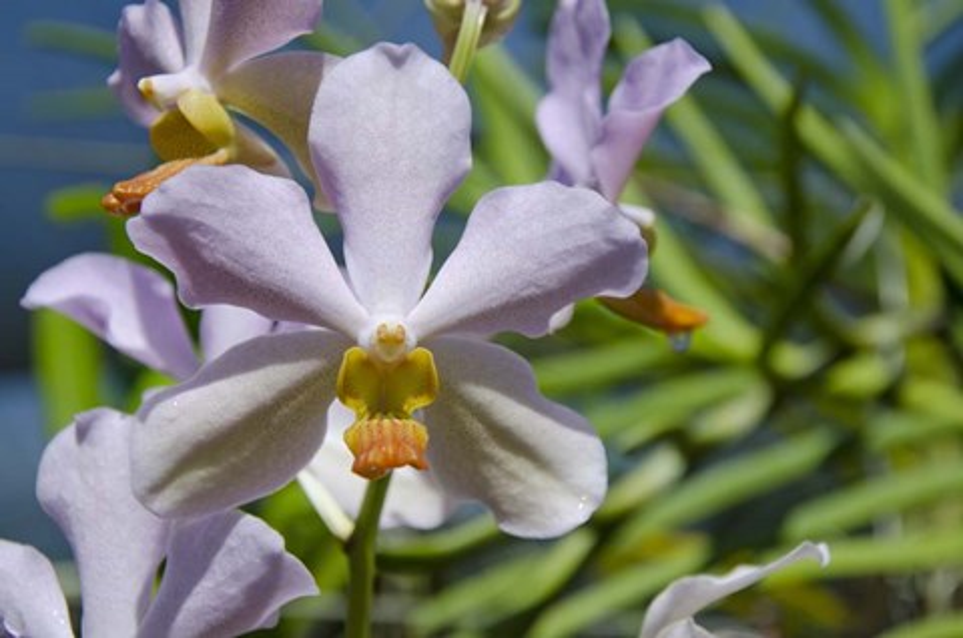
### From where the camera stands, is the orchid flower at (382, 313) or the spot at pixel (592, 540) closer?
the orchid flower at (382, 313)

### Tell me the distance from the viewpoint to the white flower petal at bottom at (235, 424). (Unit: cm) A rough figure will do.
around 25 cm

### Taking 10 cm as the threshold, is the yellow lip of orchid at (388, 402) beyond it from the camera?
yes

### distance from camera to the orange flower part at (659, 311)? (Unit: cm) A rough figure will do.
around 29 cm

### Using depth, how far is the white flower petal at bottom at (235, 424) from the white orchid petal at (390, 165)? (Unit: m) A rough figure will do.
around 0.03 m

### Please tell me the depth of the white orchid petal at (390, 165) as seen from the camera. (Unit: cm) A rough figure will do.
around 25 cm

